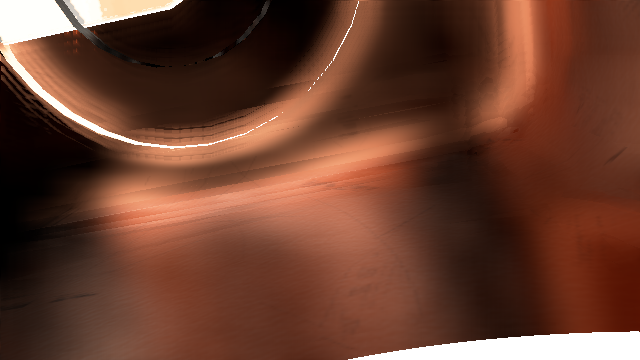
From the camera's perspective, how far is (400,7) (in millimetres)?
58

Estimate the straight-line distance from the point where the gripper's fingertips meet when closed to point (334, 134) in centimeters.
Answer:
10.0

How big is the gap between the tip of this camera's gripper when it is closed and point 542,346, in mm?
98

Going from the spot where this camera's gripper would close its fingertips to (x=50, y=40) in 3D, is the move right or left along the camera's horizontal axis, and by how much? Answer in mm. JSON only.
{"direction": "left", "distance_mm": 26}

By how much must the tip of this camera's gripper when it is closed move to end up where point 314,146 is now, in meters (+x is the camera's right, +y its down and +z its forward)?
(0.002, 0.006, -0.100)

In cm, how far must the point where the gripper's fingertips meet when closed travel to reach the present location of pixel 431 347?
9.3

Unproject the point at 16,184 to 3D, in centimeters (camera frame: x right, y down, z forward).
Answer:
(-3.3, 0.1, 6.3)

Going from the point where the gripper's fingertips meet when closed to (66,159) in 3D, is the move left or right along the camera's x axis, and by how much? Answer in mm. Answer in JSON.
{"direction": "left", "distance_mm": 25}

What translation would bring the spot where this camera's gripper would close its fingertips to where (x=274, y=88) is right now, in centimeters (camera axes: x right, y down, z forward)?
(-0.2, -0.1, -9.8)

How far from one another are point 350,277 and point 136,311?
11mm

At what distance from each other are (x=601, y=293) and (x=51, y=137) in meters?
0.059

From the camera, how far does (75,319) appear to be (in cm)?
3.0

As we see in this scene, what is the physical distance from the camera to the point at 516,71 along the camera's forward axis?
2.16 inches

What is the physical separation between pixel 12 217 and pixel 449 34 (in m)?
0.049

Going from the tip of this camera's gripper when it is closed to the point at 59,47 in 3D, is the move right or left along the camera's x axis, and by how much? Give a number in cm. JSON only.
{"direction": "left", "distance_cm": 2.5}

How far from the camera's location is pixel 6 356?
2.6cm

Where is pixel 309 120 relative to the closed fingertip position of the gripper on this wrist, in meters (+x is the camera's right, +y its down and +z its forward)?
(0.001, 0.003, -0.099)
